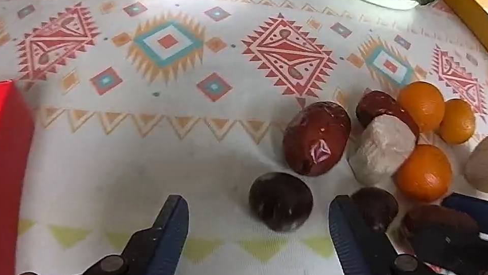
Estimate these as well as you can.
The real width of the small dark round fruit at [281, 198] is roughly 2.9 cm.
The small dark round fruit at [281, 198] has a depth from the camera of 13.3 cm.
